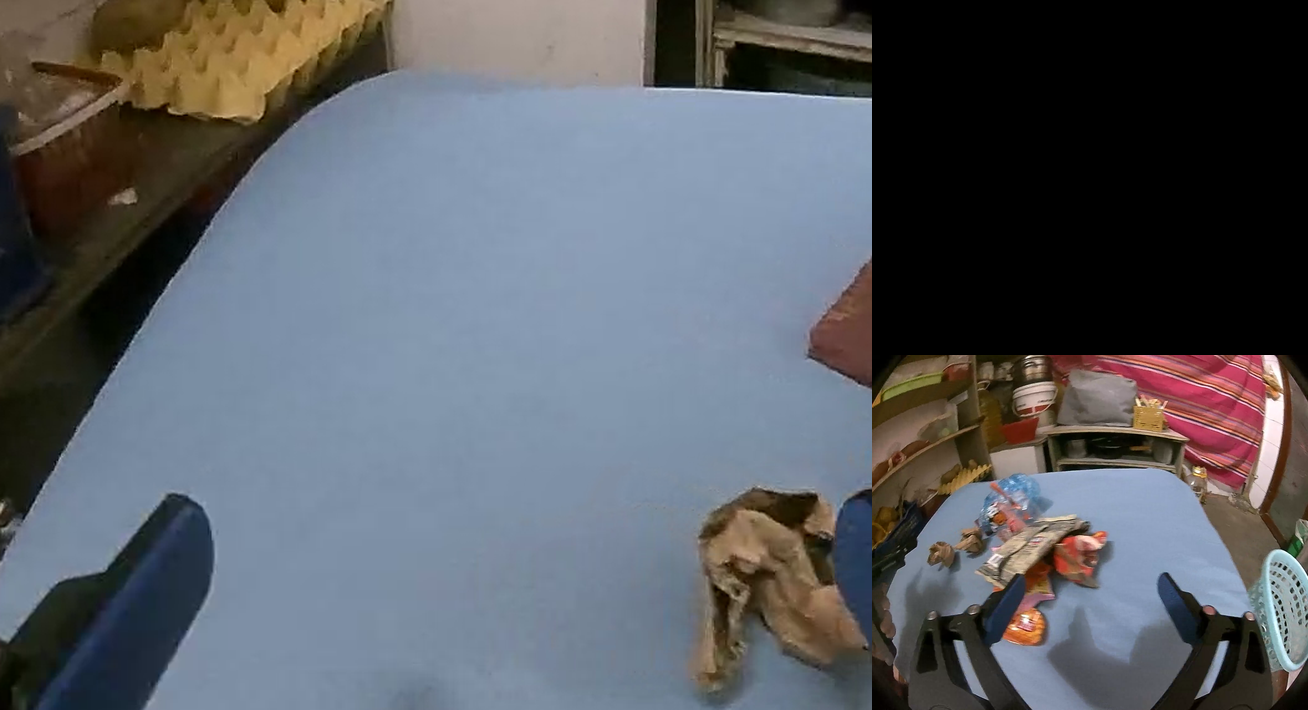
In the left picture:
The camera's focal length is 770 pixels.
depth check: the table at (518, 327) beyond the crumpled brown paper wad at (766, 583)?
Yes
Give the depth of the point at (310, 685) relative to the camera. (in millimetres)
186 millimetres
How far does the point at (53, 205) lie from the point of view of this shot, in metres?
0.512 metres
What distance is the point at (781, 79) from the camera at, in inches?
36.8 inches
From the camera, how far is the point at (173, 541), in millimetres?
98 millimetres
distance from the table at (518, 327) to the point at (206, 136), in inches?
17.9 inches
